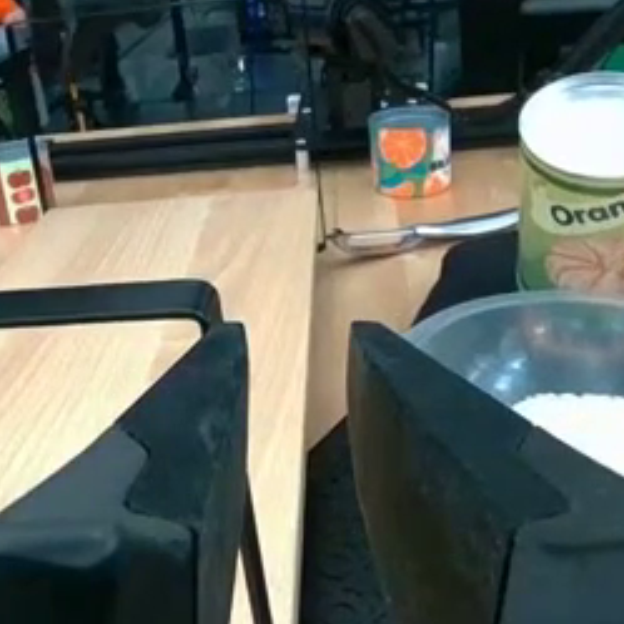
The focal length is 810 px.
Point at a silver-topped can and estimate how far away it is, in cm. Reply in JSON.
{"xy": [607, 126], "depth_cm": 33.3}
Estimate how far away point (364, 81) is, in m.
0.73
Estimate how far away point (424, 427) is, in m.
0.07
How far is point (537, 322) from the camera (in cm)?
35.7
